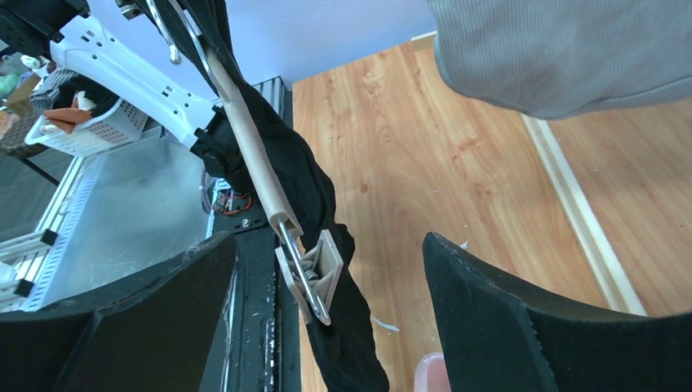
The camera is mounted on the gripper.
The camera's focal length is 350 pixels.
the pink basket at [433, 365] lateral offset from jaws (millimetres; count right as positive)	84
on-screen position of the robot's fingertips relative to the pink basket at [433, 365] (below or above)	above
